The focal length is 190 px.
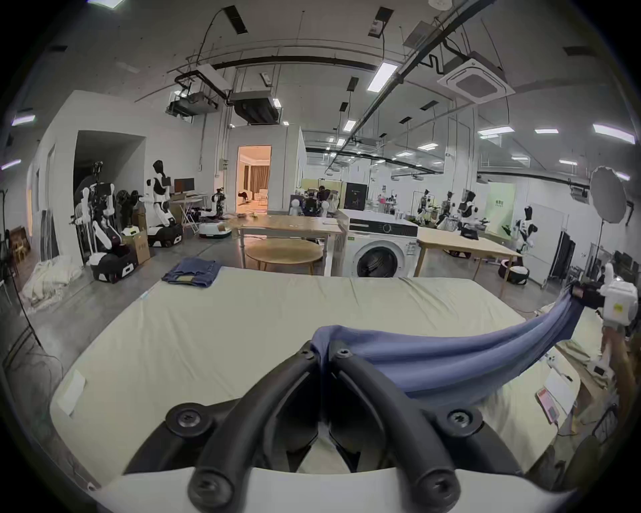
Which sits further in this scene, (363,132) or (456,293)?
(363,132)

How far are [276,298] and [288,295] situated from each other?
0.06 meters

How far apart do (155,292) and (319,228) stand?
1.13 metres

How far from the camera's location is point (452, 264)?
321.1cm

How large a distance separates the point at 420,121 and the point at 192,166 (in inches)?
380.58

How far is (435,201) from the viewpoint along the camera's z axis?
6.04m

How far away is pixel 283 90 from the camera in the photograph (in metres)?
5.48

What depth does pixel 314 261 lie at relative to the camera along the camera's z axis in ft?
5.29

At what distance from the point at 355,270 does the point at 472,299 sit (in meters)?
0.88

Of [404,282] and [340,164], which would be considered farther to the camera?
[340,164]

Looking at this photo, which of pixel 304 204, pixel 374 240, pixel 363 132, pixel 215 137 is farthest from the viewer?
pixel 363 132

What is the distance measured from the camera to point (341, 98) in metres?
6.09

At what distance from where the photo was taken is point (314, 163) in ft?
25.25

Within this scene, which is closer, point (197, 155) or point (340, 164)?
point (197, 155)

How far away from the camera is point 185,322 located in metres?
0.53

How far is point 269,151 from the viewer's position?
19.088 feet

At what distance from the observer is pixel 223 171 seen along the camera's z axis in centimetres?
517.7

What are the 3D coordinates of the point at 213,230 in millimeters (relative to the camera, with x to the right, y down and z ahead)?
(-2023, -501, 3220)

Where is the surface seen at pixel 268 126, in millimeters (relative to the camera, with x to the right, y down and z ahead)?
(-1664, -4205, 5035)

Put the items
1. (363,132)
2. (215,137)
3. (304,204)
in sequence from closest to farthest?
(304,204), (215,137), (363,132)

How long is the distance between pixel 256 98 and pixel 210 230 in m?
3.48

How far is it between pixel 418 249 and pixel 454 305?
2.593 feet

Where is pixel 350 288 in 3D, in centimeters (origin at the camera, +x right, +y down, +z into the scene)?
(14.4, 15.6, 91.9)
